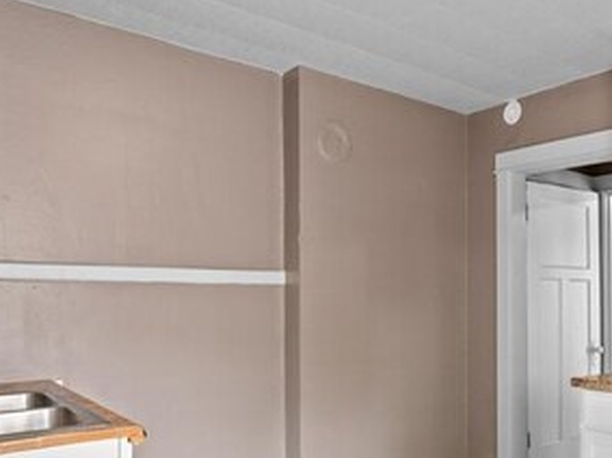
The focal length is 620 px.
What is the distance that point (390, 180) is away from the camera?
3.94 meters

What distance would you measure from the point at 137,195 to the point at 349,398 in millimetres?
1581

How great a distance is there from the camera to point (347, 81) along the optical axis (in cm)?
382

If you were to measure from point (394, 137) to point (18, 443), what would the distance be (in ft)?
9.23

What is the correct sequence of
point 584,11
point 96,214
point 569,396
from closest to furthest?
point 584,11 < point 96,214 < point 569,396

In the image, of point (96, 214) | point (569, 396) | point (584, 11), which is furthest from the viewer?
point (569, 396)

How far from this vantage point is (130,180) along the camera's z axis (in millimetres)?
3346

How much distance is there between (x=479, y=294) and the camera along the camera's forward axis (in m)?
4.11

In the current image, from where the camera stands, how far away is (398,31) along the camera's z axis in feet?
10.2

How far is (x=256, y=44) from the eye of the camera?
3435mm

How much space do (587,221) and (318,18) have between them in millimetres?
2488

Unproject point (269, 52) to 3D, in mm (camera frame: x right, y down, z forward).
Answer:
(-150, -915, 3532)

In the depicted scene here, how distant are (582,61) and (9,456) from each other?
3.10 metres

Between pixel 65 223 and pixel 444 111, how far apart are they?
2413mm

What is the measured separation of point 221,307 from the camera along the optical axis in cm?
350

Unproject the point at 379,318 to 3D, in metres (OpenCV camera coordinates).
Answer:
(0.47, 0.56, 3.81)

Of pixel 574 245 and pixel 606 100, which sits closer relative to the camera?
pixel 606 100

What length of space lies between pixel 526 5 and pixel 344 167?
1.44 m

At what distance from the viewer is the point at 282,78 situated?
150 inches

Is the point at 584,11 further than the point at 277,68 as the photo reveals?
No

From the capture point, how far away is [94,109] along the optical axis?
3294 mm

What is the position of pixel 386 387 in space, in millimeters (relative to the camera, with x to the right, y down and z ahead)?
(504, 995, 3779)
